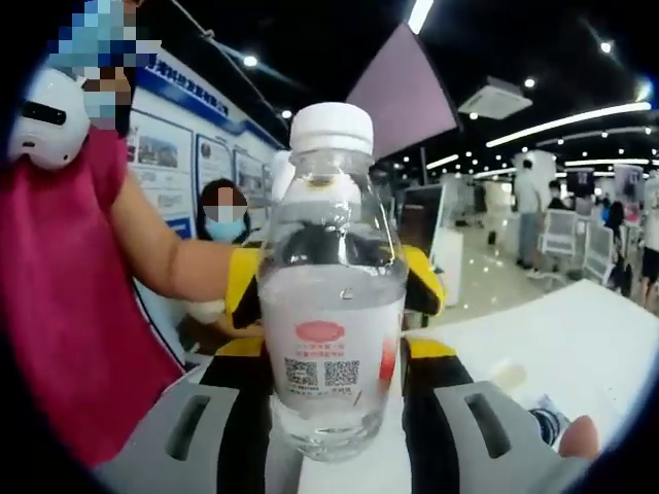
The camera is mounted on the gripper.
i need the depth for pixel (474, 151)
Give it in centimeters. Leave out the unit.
409
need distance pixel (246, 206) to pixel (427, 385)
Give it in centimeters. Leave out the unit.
82
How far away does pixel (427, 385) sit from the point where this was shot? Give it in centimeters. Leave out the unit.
6
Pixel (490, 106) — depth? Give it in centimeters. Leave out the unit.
209
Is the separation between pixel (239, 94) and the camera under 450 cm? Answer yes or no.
yes
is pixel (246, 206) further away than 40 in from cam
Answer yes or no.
no
